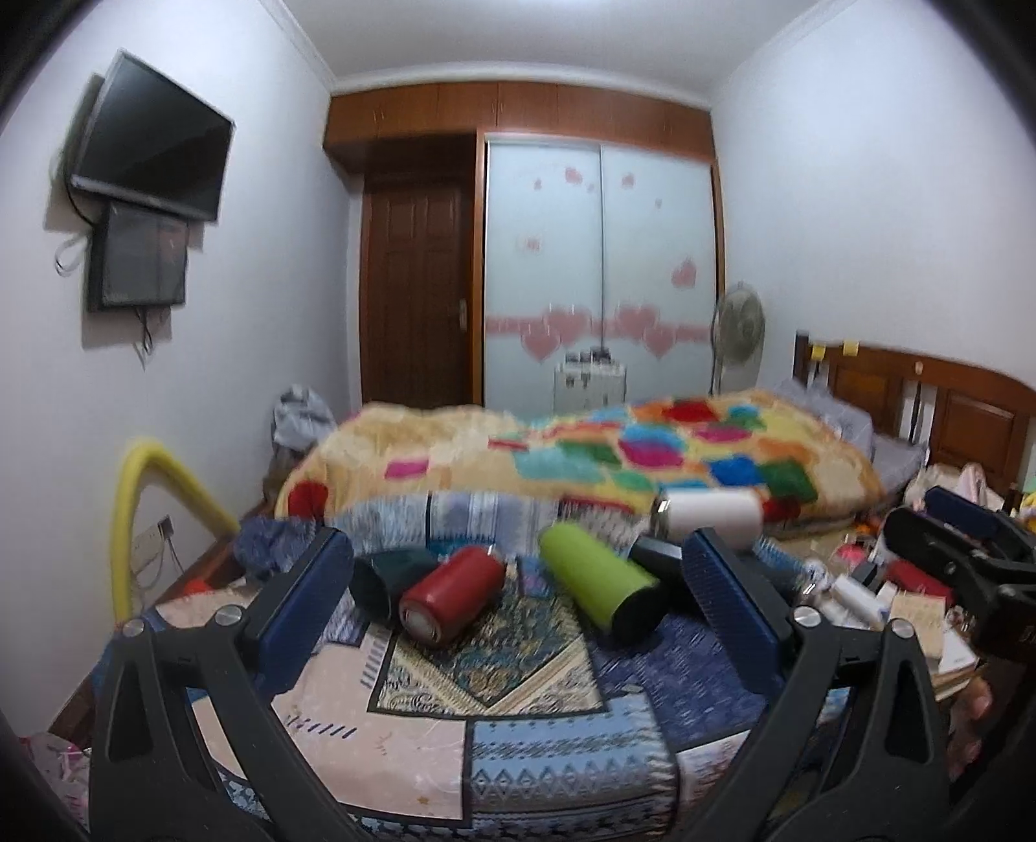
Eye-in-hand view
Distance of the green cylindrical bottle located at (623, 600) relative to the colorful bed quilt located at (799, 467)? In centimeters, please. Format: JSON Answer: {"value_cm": 83.7}
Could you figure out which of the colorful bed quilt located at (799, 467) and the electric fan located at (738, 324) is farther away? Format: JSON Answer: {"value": "electric fan"}
